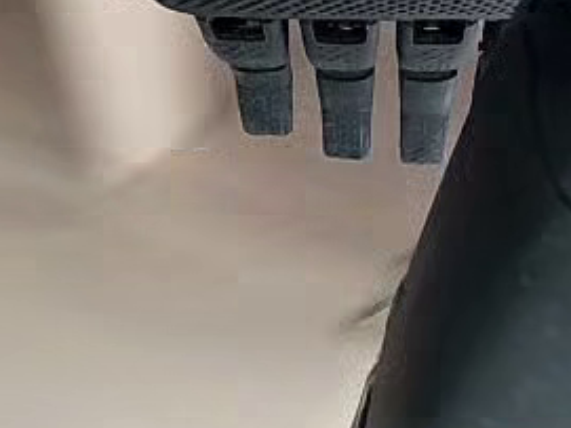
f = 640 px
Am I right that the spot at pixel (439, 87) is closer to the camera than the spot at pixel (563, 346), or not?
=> no
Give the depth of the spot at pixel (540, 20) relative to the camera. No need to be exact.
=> 6cm
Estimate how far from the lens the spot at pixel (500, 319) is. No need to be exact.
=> 7cm
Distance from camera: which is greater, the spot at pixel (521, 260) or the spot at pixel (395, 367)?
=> the spot at pixel (395, 367)
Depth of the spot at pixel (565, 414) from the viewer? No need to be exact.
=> 7cm
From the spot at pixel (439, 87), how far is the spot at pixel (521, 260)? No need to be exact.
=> 9cm
